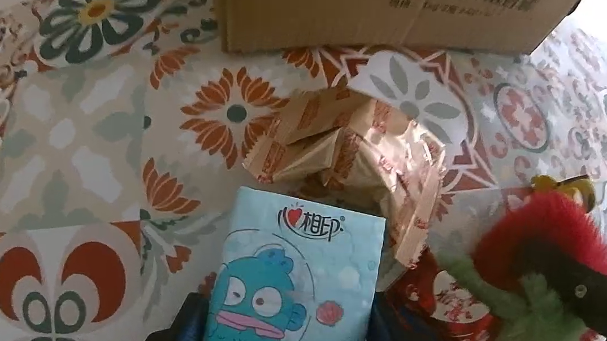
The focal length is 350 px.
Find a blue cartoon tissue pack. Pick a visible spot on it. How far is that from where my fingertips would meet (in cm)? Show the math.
Where the fingertips would meet: pixel (285, 302), depth ≈ 13.1 cm
Blue cartoon tissue pack: pixel (294, 285), depth ≈ 10.5 cm
Forward = object depth - fingertip depth = 10.5 - 13.1 = -2.6 cm
Right of the fingertips ≈ 0.3 cm
Down from the fingertips ≈ -1.2 cm
Straight-line distance = sqrt(forward^2 + right^2 + down^2) = sqrt((-2.6)^2 + 0.3^2 + (-1.2)^2) = 2.9 cm
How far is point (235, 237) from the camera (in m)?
0.11
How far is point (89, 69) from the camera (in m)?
0.17
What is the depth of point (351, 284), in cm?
10.7
